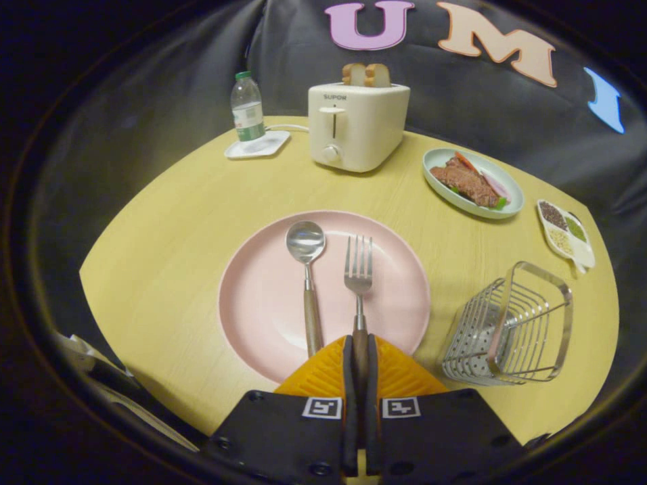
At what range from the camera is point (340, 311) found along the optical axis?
20.6 cm

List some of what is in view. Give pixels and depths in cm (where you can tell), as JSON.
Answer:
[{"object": "fork", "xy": [358, 272]}, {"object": "cream toaster", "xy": [357, 125], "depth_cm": 27.1}, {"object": "pink plate", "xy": [264, 303], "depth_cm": 21.4}, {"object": "spoon", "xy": [307, 269], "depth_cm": 23.0}, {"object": "water bottle", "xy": [247, 107]}, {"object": "wire cutlery holder", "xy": [511, 327]}]

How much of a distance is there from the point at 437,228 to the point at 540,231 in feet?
0.698

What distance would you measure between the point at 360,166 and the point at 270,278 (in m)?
0.237

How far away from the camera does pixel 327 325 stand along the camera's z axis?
198mm

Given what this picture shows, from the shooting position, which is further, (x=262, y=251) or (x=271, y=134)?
(x=271, y=134)

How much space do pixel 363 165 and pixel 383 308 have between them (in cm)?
25.1

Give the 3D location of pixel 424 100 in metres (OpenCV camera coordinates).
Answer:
(0.253, -0.468, 0.452)

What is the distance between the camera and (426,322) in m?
0.164

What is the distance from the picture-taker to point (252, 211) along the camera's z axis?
31.9 cm

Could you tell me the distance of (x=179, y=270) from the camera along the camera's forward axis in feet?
0.865

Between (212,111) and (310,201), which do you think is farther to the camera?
(212,111)

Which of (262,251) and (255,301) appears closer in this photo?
(255,301)

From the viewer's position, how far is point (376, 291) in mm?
213

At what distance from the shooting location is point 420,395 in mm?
64

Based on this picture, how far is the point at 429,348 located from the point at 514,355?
106 millimetres

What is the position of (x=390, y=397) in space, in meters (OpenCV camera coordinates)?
(0.023, 0.073, 0.066)

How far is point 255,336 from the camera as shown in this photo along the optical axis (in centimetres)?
18.8
